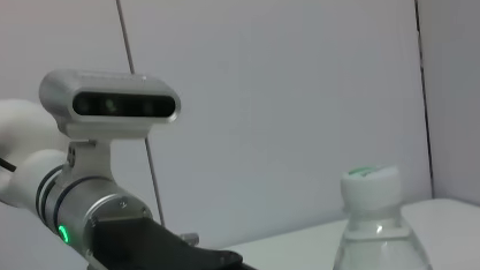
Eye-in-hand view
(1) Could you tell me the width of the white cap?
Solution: ~3.0 centimetres
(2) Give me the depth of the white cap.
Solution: ~35.6 centimetres
